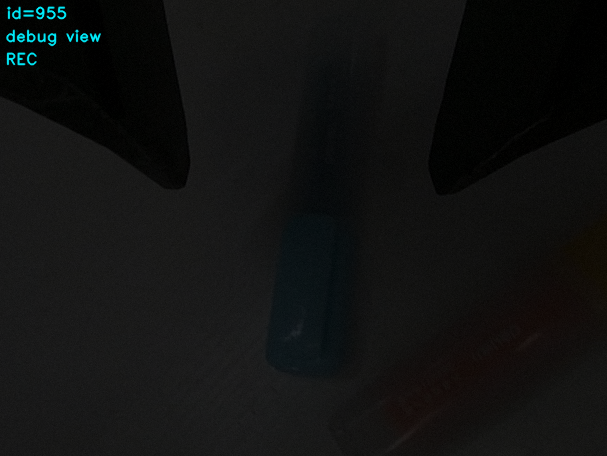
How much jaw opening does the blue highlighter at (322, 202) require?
2.2 centimetres.

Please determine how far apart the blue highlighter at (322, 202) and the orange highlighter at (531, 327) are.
6.6 centimetres.

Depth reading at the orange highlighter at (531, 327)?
13.5 centimetres.

